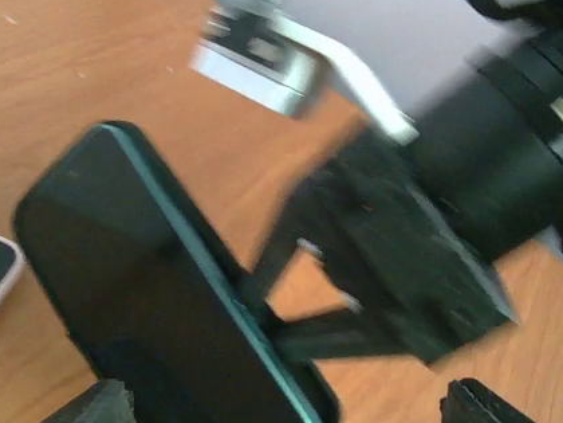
### Is the gap between the camera and the spot at 510,379 smaller than 30 centimeters?
No.

### Which is nearer to us in this shot, the spot at 548,266 or the spot at 136,379?
The spot at 136,379.

### Which is further off, the spot at 254,352 or the spot at 288,120?
The spot at 288,120.

### At what distance from the camera does the spot at 434,69 appear?
52.3 centimeters.

### Say the depth of the spot at 162,141.
40.0 centimeters.

### What's the distance between the spot at 288,120 and the spot at 548,266?
27.3 centimeters.

